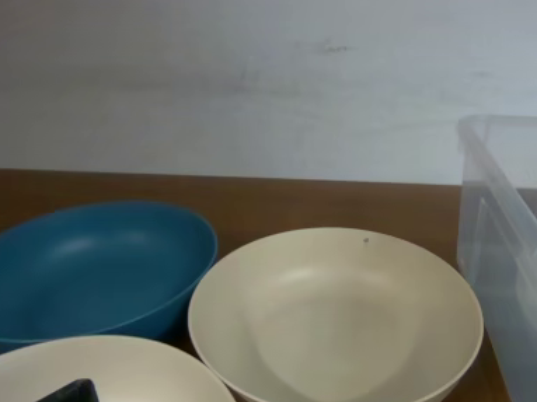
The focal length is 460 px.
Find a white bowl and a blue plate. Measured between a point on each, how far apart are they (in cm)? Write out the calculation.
White bowl: at (334, 318), depth ≈ 37.1 cm
Blue plate: at (91, 271), depth ≈ 42.6 cm
Difference across the image ≈ 23.0 cm
Depth difference = 42.6 - 37.1 = 5.5 cm
Distance = √(difference across the image² + depth difference²) = √(23.0² + 5.5²) = 23.6 cm
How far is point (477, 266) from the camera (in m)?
0.33
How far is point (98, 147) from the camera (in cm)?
62.7
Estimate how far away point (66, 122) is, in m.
0.61
